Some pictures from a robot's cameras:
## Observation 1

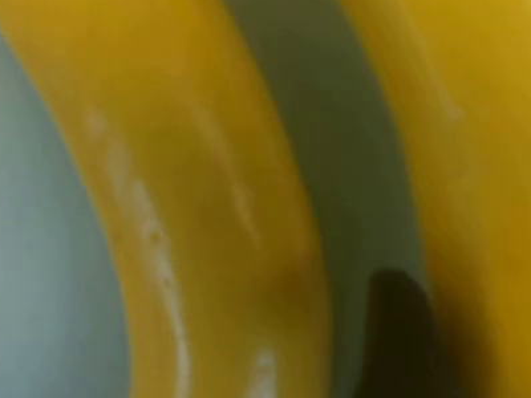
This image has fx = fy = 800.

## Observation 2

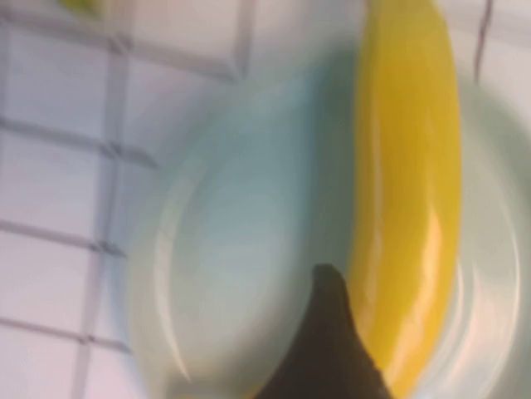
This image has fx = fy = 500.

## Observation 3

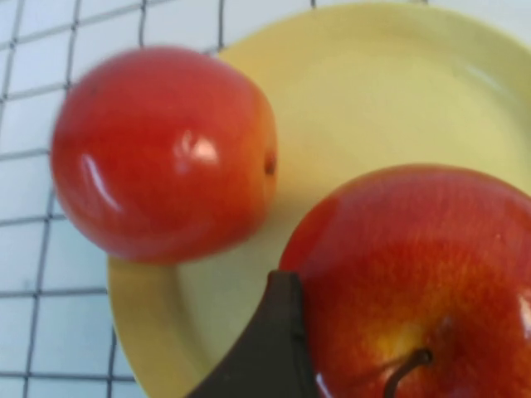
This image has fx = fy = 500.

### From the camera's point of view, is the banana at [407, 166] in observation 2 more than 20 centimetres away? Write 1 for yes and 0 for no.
0

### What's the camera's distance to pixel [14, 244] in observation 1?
~18.0 centimetres

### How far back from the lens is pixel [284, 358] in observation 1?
~12.5 centimetres

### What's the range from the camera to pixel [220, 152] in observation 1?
~12.0 centimetres

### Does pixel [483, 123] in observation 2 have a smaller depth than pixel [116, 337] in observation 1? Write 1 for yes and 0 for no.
0

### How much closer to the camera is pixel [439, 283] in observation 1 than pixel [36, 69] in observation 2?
9.9 centimetres

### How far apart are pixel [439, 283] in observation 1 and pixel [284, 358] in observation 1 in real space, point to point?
~2.9 centimetres

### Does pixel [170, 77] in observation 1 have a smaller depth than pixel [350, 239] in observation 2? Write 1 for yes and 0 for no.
1

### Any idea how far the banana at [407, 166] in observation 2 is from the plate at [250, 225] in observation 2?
~7.4 centimetres

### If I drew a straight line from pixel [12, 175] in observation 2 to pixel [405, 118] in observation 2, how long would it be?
~16.1 centimetres

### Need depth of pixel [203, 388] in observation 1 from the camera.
~12.8 centimetres

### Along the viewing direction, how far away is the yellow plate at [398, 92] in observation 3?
~20.4 centimetres

